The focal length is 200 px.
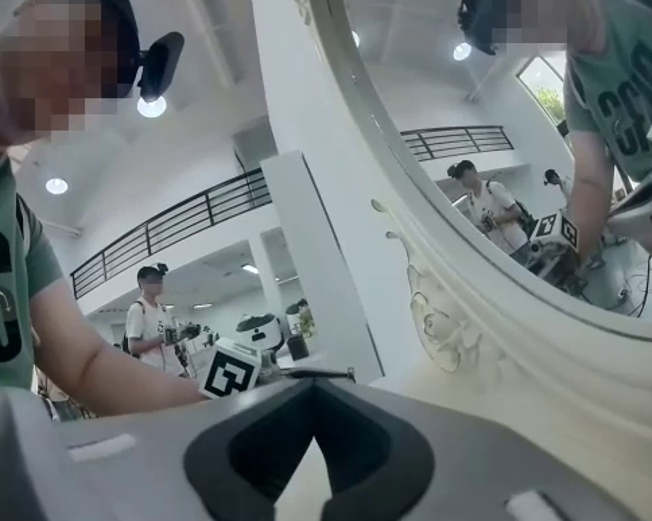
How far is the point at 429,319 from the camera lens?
0.919 ft

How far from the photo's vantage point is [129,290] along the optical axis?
302.7 cm

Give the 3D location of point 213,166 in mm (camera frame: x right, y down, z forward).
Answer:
(-2192, -1904, 3545)

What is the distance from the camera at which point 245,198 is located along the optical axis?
343.4 centimetres

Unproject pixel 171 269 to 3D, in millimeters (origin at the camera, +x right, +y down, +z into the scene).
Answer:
(-2766, 127, 3108)

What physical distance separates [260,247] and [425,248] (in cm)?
317.2

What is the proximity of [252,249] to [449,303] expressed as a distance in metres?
3.247

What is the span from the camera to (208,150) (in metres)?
3.553

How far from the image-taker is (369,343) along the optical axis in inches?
36.94

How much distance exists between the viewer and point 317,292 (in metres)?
0.969

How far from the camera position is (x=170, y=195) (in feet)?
11.095

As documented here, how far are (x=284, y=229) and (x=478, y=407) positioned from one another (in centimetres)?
98.7

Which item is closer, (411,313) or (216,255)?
(411,313)

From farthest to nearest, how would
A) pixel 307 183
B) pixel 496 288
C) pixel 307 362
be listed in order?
pixel 307 183 > pixel 307 362 > pixel 496 288

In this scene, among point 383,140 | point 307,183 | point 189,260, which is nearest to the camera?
point 383,140

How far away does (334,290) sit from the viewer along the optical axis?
3.196 feet

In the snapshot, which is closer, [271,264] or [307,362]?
[307,362]

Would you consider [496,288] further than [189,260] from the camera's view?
No

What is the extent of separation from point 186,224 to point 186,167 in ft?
4.117

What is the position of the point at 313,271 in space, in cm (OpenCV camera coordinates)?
(-6.2, 5.2, 98.6)

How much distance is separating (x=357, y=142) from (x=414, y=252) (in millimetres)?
196

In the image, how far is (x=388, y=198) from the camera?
0.288 m

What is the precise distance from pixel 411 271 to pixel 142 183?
5.383m
